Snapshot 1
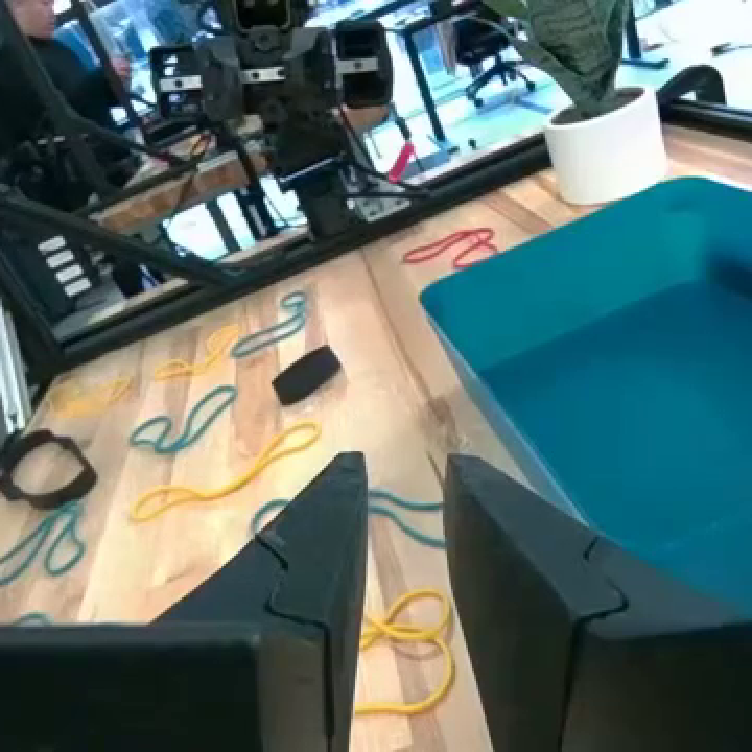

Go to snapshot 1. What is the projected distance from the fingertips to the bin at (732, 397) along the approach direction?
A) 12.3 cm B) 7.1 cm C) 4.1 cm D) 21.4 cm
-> D
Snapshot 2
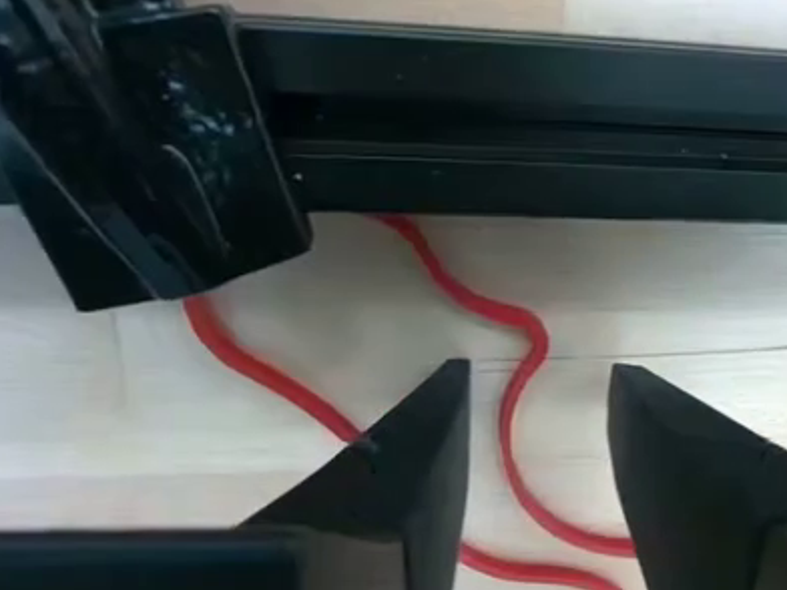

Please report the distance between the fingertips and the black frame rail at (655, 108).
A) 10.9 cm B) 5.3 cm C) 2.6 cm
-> B
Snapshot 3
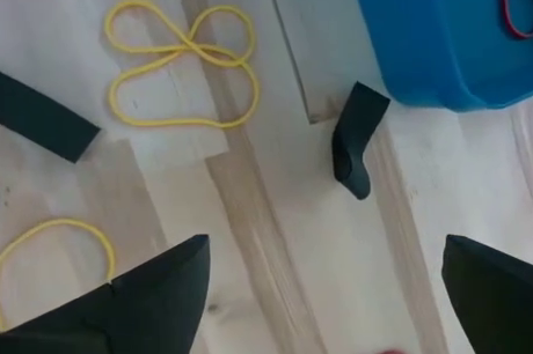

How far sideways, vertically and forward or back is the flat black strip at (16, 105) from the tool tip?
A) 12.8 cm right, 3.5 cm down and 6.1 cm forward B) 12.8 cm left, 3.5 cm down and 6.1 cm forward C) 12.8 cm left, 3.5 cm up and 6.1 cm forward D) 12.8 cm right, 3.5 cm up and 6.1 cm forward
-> C
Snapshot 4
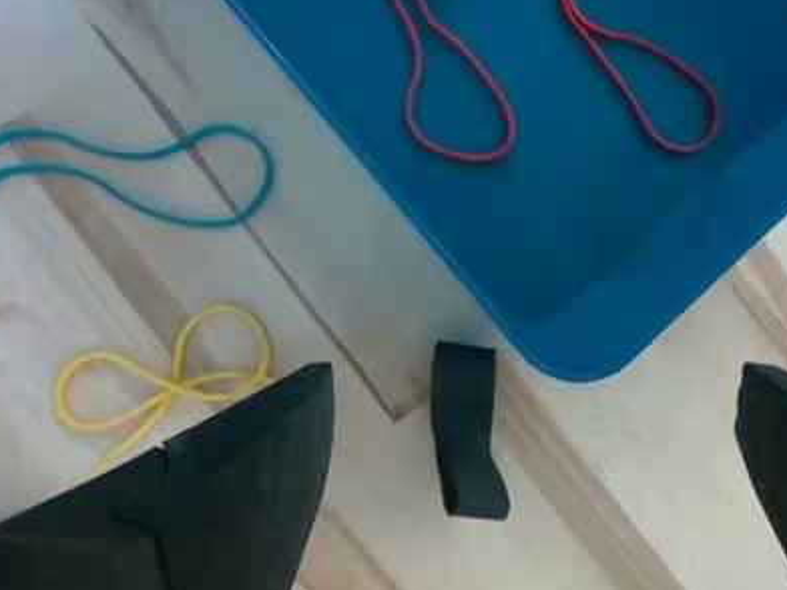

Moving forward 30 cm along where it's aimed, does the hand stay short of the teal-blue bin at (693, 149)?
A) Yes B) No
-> B
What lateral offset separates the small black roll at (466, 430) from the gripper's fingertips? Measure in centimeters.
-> 1.8 cm left.
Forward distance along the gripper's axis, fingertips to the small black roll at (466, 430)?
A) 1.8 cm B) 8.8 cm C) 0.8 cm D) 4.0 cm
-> B
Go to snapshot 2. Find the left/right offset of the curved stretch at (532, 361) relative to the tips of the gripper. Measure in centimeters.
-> 0.3 cm left.
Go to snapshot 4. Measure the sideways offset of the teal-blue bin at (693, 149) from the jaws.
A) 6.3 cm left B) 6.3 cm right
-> B
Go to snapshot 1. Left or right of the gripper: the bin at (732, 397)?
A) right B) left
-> A
